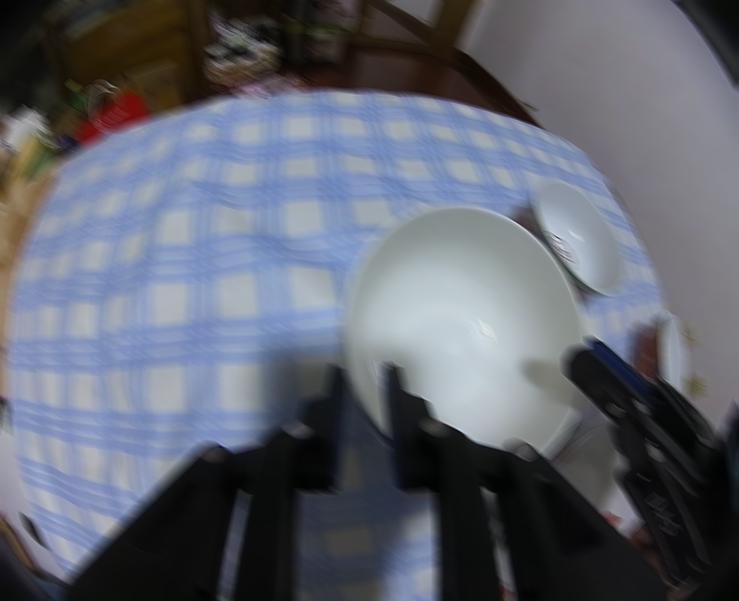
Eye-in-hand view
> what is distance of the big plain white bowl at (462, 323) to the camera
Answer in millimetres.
168 millimeters
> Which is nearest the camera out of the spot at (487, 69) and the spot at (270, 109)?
the spot at (270, 109)
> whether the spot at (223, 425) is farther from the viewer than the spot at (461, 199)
nope
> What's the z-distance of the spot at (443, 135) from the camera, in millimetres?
254 millimeters
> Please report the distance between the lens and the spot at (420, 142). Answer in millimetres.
245 millimeters
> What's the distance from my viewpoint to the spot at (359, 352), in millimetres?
127 millimeters
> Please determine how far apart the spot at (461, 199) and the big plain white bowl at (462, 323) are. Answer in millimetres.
121 millimeters
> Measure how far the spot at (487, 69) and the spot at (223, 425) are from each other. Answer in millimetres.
2056 millimeters
